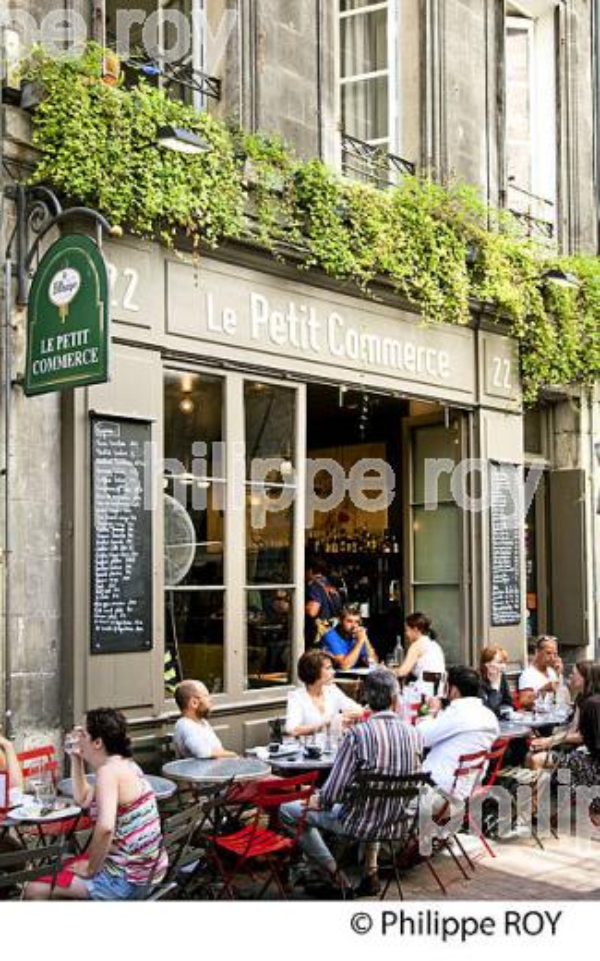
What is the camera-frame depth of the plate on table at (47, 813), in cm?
594.5
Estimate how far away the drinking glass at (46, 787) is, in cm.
621.1
